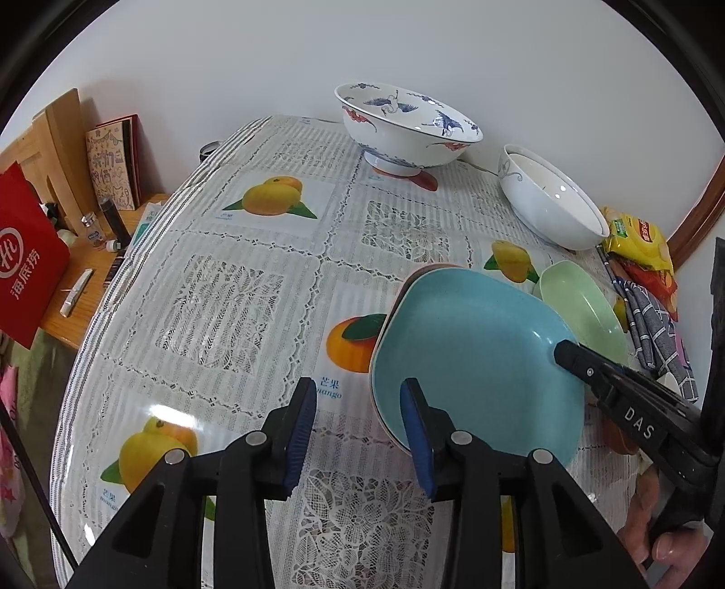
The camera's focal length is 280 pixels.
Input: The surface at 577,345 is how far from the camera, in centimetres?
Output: 14.4 centimetres
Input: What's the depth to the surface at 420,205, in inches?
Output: 10.8 inches
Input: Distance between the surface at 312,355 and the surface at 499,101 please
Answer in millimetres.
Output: 443 millimetres
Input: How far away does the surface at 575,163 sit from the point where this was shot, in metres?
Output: 0.329 metres
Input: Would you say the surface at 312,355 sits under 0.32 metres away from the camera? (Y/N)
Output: Y
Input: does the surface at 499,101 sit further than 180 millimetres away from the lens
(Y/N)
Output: Y
